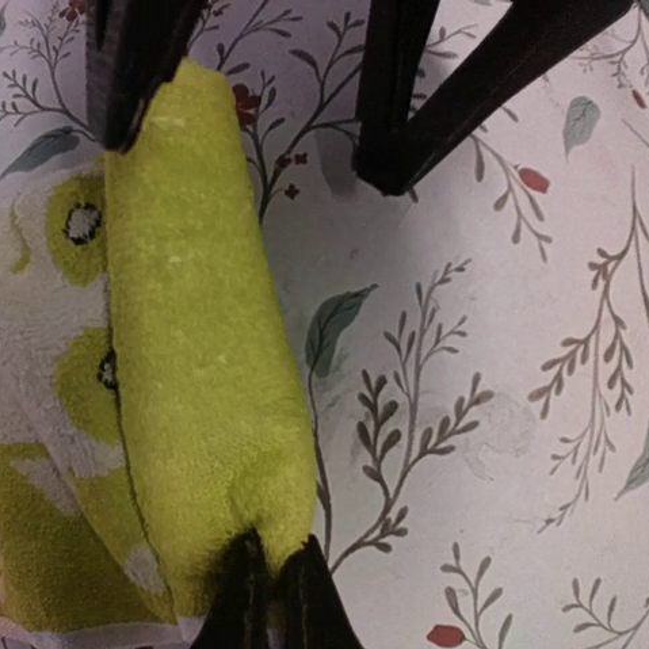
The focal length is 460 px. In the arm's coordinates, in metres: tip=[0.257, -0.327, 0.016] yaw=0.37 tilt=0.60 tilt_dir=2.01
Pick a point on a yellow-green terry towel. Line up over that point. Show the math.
Yellow-green terry towel: pixel (72, 362)
Where the gripper would land: (277, 552)
Offset right in the picture: about -0.044 m
Offset up in the picture: about 0.043 m
Picture right, in the arm's axes = (cos(yaw), sin(yaw)) = (cos(0.37), sin(0.37)) = (0.932, 0.362)
Picture up, in the arm's axes = (-sin(yaw), cos(yaw)) = (-0.362, 0.932)
Move = offset right * picture right + offset up * picture up = -0.044 * (0.932, 0.362) + 0.043 * (-0.362, 0.932) = (-0.057, 0.024) m
Goal = tip + move = (0.257, -0.327) + (-0.057, 0.024) = (0.200, -0.303) m
Distance to move = sqrt((-0.057)^2 + 0.024^2) = 0.062 m
Lined up already (within 0.02 m)? 0.062 >= 0.02, so no
